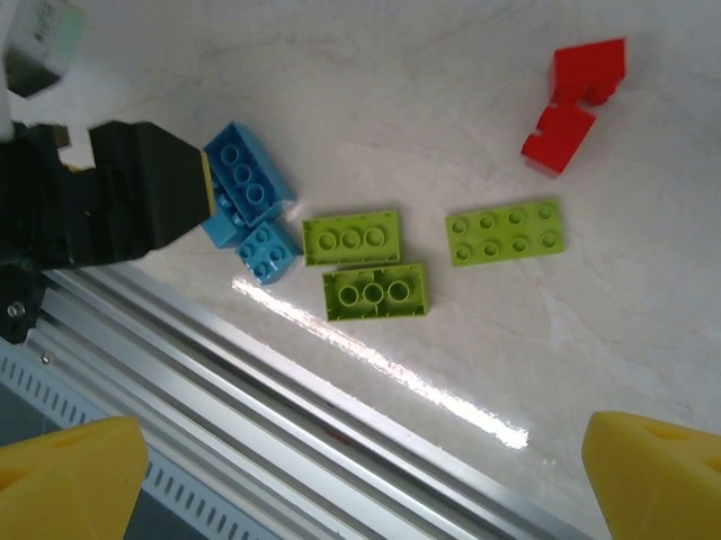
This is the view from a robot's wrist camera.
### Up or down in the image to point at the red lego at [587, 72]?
up

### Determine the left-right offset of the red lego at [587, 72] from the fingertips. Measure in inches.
4.5 to the right

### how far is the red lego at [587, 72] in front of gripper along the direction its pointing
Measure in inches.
6.8

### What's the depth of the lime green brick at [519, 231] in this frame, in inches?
10.0

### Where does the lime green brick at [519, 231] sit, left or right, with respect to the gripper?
right

